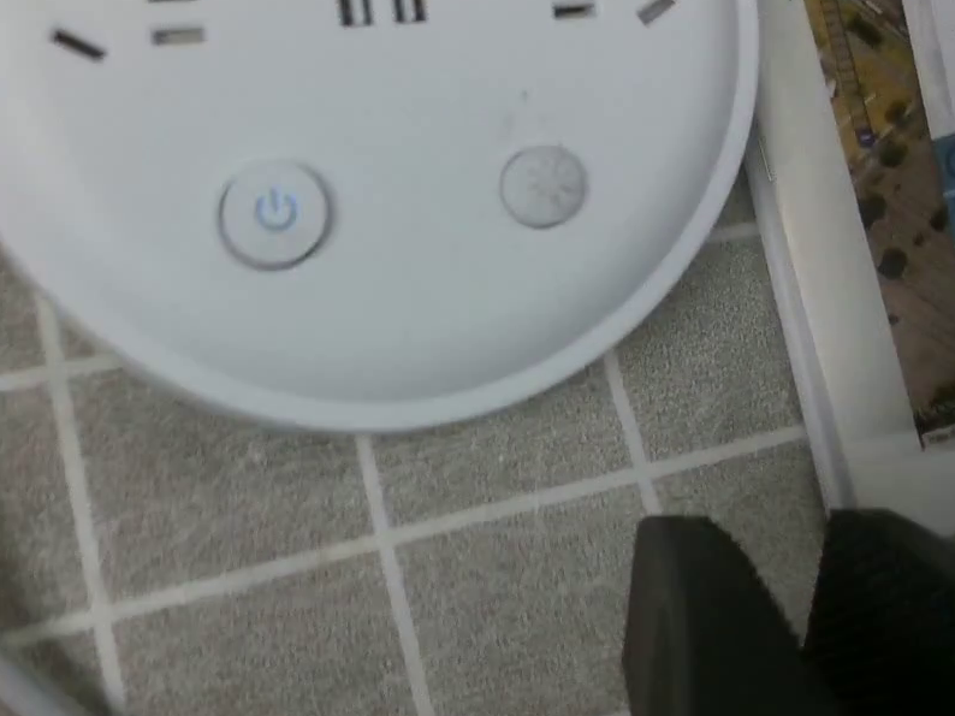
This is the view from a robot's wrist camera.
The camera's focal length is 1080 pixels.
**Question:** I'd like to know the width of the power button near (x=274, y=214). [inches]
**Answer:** 0.7

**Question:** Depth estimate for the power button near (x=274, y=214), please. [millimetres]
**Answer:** 159

